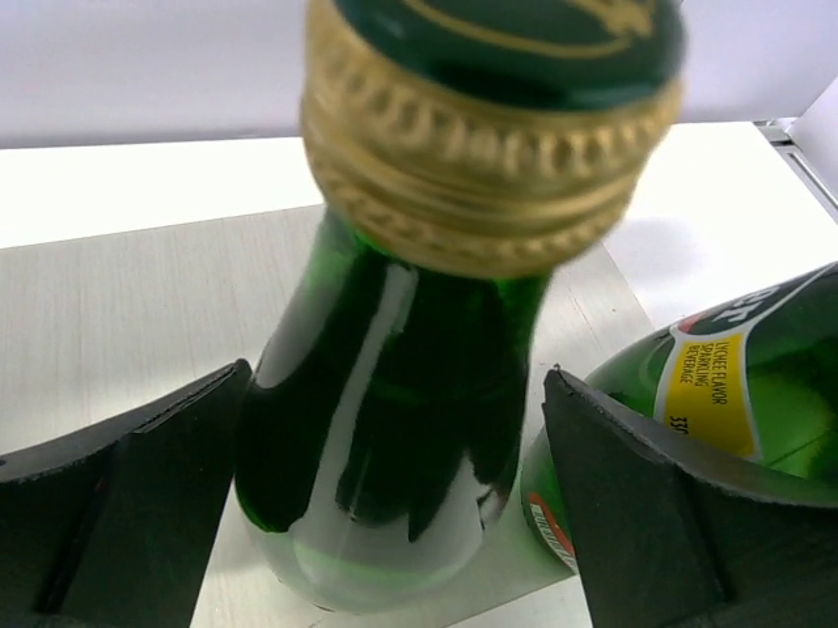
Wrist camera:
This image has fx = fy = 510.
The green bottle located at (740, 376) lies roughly 9 cm from the fingertips.
